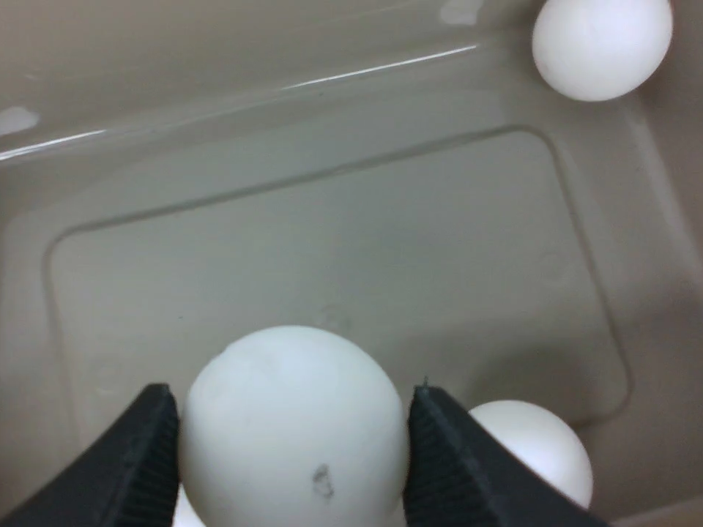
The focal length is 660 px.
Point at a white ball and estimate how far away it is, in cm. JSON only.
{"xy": [294, 447], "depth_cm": 9.3}
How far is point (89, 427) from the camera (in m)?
0.199
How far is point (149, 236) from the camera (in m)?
0.213
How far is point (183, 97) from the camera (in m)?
0.222
